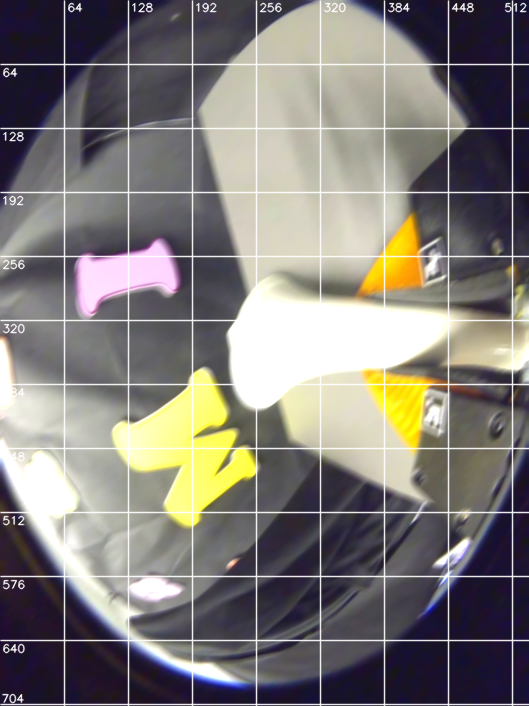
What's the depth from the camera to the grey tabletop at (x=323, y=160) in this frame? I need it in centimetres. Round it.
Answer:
~12 centimetres
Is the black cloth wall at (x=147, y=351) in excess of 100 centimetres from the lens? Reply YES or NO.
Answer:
NO
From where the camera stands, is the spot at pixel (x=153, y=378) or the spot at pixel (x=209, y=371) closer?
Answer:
the spot at pixel (x=153, y=378)
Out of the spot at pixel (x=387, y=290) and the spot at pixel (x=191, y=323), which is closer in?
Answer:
the spot at pixel (x=387, y=290)
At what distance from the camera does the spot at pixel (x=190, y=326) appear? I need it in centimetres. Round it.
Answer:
~57 centimetres
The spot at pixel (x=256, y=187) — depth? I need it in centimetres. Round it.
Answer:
~18 centimetres
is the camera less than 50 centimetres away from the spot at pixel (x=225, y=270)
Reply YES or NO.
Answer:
NO
